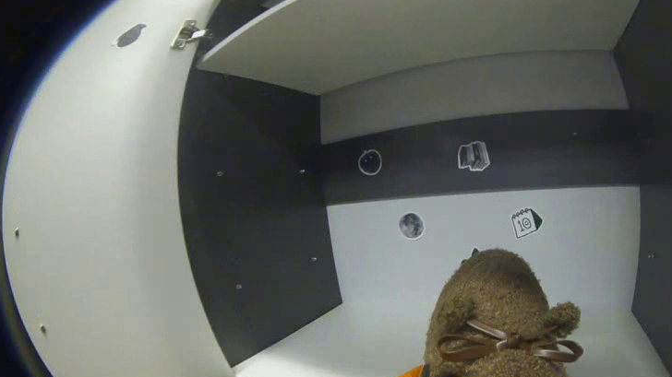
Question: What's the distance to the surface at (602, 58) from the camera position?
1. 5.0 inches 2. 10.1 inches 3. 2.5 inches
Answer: 2

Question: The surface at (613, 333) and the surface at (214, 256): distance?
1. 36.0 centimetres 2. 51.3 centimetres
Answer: 2

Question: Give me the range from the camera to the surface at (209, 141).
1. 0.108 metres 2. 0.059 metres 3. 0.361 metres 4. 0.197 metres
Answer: 3

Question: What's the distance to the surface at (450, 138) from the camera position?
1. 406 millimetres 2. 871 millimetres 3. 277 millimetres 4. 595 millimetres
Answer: 1

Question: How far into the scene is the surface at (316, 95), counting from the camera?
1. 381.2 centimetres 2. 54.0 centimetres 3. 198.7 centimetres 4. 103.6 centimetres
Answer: 2

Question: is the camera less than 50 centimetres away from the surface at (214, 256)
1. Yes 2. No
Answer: 1

